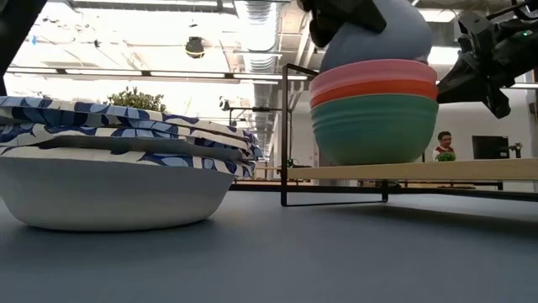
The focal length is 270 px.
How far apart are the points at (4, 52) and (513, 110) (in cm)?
75.0
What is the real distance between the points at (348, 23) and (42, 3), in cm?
42.3
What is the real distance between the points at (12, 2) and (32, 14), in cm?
2.6
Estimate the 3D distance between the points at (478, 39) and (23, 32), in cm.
60.4
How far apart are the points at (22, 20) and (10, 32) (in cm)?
2.2
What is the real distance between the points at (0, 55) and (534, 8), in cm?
72.4
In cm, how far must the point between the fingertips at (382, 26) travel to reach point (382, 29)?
0.3
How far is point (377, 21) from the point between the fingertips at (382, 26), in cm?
0.8
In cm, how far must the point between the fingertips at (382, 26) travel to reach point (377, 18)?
1.0
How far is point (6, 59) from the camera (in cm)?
38.2
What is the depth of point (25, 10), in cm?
37.4
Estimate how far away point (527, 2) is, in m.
0.37
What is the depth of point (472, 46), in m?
0.43
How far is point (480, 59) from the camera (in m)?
0.37
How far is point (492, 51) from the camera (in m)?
0.35
